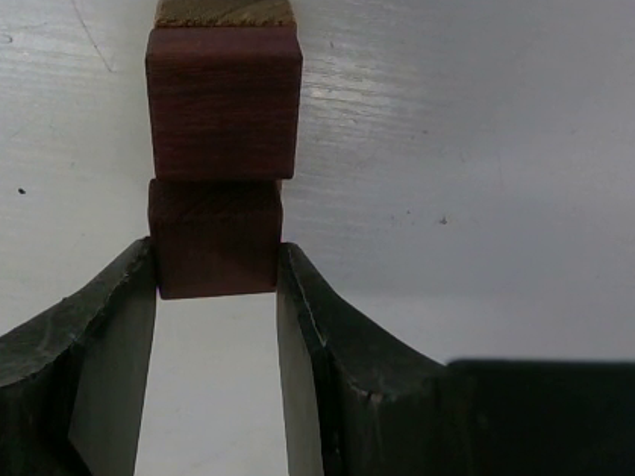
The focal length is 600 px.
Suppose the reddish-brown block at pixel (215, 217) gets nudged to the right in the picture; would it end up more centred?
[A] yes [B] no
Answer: A
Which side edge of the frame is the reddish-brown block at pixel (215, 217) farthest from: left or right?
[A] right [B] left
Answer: A
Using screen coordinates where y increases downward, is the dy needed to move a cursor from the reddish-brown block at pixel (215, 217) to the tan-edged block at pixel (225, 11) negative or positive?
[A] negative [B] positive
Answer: A
